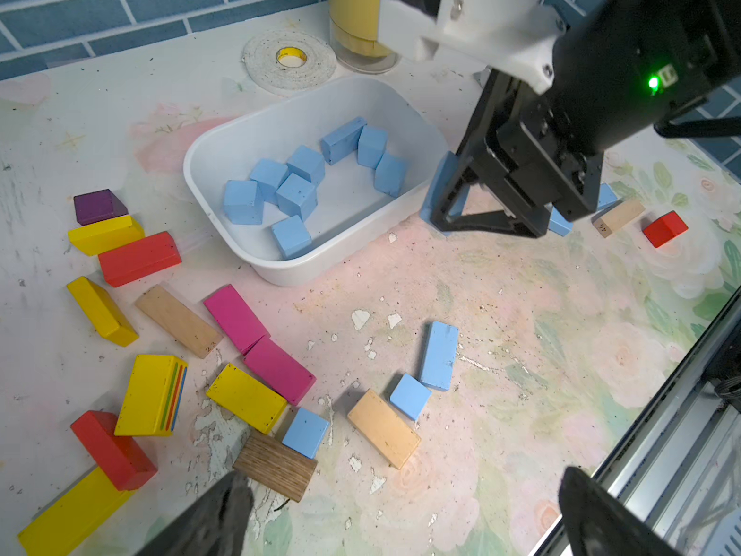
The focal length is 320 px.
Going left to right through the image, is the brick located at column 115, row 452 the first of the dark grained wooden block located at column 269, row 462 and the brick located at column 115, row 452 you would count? yes
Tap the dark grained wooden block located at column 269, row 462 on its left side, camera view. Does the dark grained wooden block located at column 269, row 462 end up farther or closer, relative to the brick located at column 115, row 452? farther
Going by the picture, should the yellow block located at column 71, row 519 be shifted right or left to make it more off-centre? left
